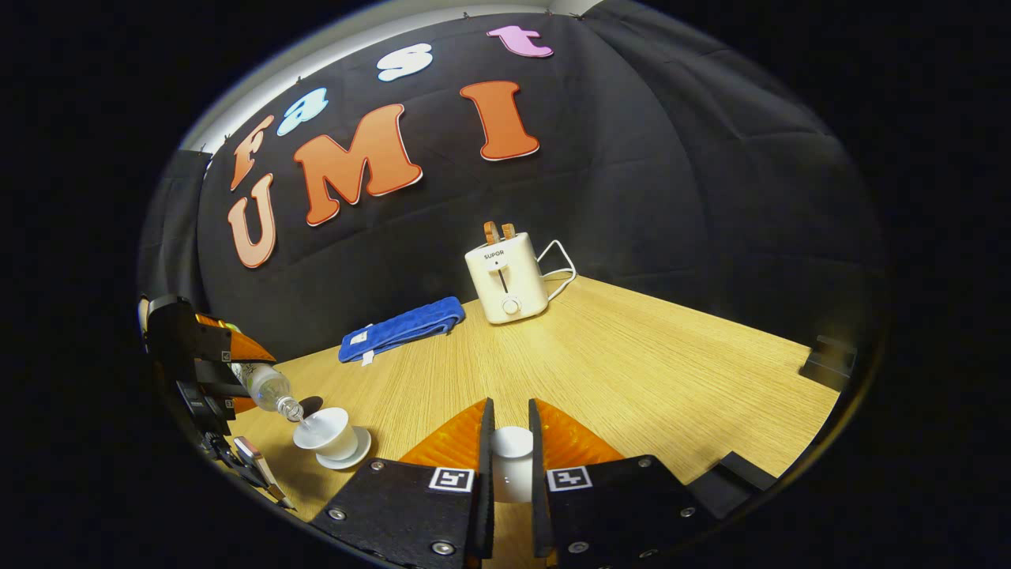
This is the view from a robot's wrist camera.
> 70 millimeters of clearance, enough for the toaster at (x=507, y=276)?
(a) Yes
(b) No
b
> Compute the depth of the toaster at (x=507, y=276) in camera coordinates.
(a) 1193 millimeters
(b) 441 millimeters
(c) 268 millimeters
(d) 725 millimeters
b
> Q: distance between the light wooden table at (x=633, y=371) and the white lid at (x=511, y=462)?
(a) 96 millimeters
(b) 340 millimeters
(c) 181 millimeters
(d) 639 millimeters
c
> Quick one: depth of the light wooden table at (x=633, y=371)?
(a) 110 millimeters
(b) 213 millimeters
b
